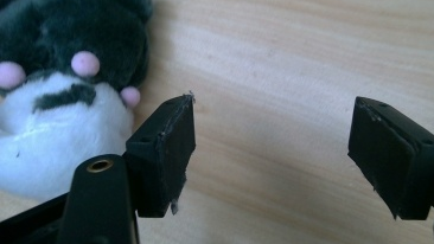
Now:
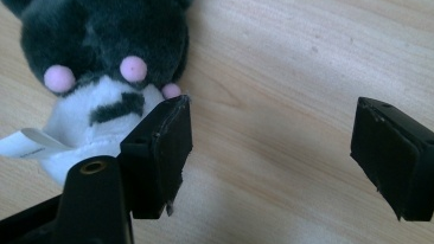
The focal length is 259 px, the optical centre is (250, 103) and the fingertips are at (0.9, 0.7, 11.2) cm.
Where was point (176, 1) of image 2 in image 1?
[134, 14]
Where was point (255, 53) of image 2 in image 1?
[215, 60]
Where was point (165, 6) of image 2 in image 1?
[121, 14]
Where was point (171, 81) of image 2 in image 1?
[130, 84]
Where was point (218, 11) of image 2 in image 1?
[180, 28]
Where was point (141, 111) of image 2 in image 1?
[90, 101]
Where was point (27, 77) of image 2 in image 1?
out of view
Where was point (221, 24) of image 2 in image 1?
[182, 38]
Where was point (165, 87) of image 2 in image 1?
[124, 89]
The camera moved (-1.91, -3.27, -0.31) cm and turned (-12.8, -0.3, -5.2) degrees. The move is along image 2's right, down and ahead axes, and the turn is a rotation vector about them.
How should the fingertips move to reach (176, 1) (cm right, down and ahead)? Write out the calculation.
Match in image 1: (134, 14)
Lens distortion: small
Without the rotation = (134, 14) rotated by (12.8, 0.3, 5.2) degrees = (134, -69)
Disparity in y = -69 - 1 = -70 px
Pixels from centre = -69 - 103 = -172 px
Depth = (focal length * move down - pixels from centre * move ahead) / disparity = (259 * (-3.27) - (-172) * (-0.31)) / (-70) = (-846.93 - 53.32) / (-70) = -900.25 / (-70) = 12.9 cm
Right of the camera = (x - centre x) * depth / focal length = (176 - 250) * 12.9 / 259 = -3.7 cm
Down from the camera = (y - centre y) * depth / focal length = (1 - 103) * 12.9 / 259 = -5.1 cm
Offset = (right, down, depth) - fingertips = (-3.7, -5.1, 12.9) - (0.9, 0.7, 11.2) = (-4.6, -5.8, 1.7) cm
Between the fingers? no
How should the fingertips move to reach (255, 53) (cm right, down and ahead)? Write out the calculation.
Match in image 1: (215, 60)
Lens distortion: small
Without the rotation = (215, 60) rotated by (12.8, 0.3, 5.2) degrees = (221, -6)
Disparity in y = -6 - 53 = -59 px
Pixels from centre = -6 - 103 = -109 px
Depth = (focal length * move down - pixels from centre * move ahead) / disparity = (259 * (-3.27) - (-109) * (-0.31)) / (-59) = (-846.93 - 33.79) / (-59) = -880.72 / (-59) = 14.9 cm
Right of the camera = (x - centre x) * depth / focal length = (255 - 250) * 14.9 / 259 = 0.3 cm
Down from the camera = (y - centre y) * depth / focal length = (53 - 103) * 14.9 / 259 = -2.9 cm
Offset = (right, down, depth) - fingertips = (0.3, -2.9, 14.9) - (0.9, 0.7, 11.2) = (-0.6, -3.6, 3.7) cm
Between the fingers? no
